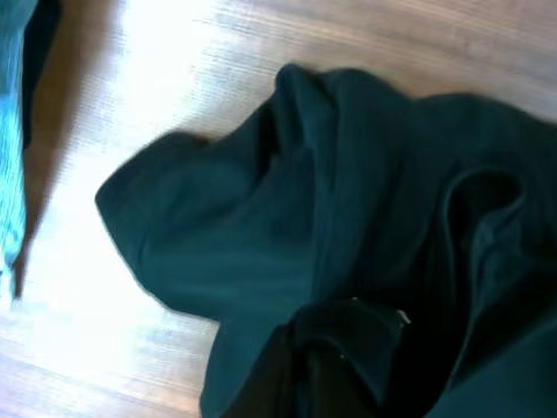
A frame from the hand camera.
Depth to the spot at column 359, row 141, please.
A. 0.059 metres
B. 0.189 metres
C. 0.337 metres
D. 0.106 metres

B

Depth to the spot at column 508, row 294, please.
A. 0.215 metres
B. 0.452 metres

A

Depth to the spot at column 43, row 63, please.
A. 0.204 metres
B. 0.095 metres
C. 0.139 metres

A

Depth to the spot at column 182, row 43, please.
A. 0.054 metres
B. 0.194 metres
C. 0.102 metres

B

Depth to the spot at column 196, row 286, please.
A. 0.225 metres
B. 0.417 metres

A

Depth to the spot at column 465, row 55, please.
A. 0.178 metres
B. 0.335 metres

A

